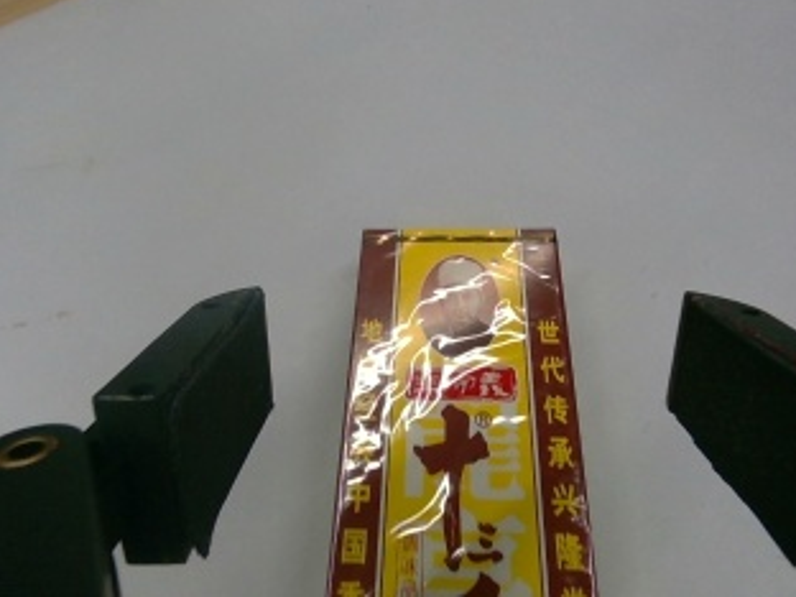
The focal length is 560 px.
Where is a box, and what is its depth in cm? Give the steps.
Pixel: (463, 501)
Edge pixels: (348, 413), (575, 413)
Span in pixels = 575 - 348 = 227 px
Physical span ~ 5.6 cm
Distance from the camera = focal length * physical span / span in pixels = 560 * 5.6 / 227 = 13.8 cm
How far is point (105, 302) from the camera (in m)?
0.188
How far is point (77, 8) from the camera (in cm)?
27.9
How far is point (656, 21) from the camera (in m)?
0.253
